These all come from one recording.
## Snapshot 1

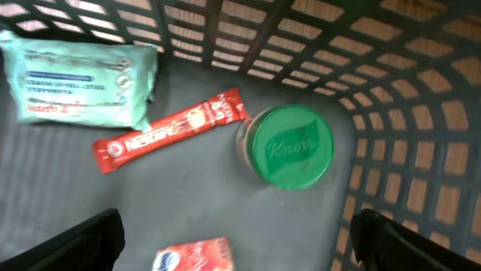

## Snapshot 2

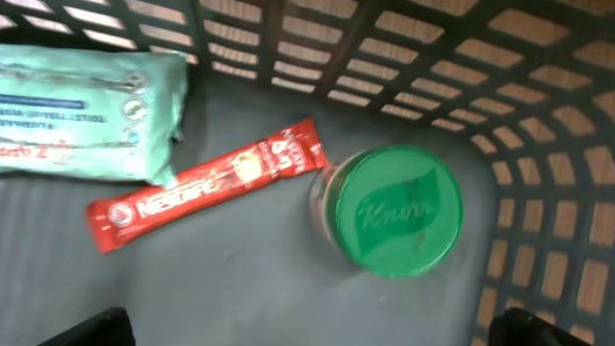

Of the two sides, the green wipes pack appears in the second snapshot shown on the left.
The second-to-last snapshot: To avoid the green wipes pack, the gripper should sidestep right.
